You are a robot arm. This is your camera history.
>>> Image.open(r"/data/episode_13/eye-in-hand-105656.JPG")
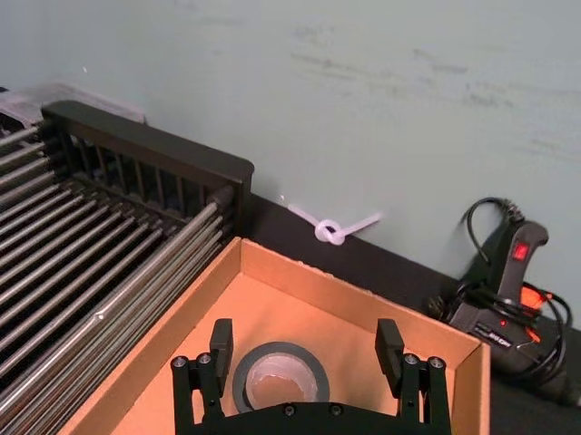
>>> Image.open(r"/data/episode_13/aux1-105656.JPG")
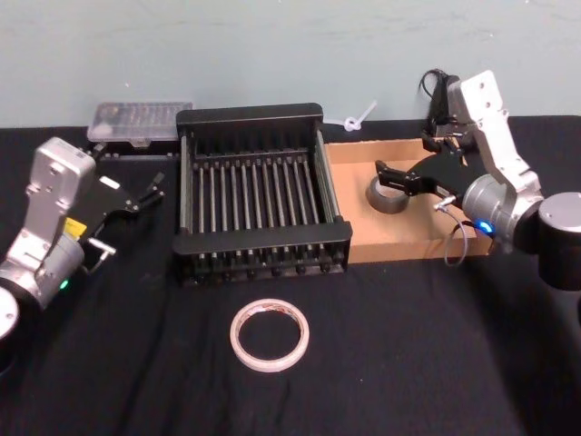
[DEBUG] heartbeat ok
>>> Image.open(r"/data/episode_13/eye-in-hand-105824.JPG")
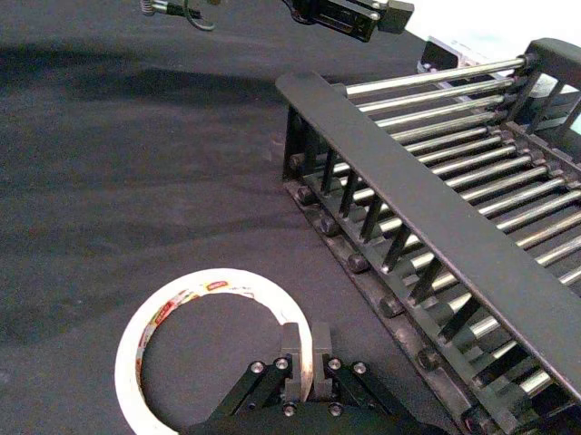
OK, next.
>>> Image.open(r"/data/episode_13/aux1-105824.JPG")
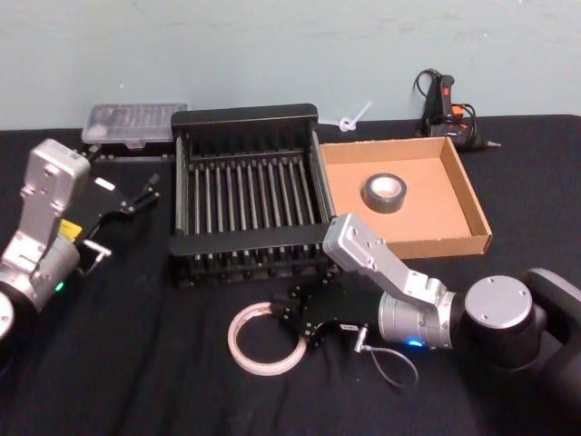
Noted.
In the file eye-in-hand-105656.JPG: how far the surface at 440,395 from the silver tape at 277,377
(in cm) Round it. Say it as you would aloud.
thirteen centimetres

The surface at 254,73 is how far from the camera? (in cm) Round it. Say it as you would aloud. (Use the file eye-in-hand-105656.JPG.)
thirty-three centimetres

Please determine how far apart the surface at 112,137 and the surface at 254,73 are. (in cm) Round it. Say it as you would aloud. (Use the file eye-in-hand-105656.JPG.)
fourteen centimetres

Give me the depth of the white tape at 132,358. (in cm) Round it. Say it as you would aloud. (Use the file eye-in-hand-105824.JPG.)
seventeen centimetres

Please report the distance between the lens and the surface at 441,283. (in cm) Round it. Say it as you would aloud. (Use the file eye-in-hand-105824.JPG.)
twenty centimetres

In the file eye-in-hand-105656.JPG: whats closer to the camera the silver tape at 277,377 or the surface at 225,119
the silver tape at 277,377

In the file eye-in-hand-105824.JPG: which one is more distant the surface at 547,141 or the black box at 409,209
the surface at 547,141

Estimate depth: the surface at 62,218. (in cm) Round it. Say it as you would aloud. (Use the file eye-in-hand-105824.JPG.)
twenty-three centimetres

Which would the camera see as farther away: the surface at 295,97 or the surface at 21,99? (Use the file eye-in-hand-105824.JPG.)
the surface at 21,99

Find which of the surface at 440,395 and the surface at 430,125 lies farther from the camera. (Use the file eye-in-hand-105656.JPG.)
the surface at 430,125

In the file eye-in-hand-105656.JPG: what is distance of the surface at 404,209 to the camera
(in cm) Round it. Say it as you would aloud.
thirty-three centimetres

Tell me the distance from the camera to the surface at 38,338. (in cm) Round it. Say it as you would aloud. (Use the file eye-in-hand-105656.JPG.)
twenty-three centimetres

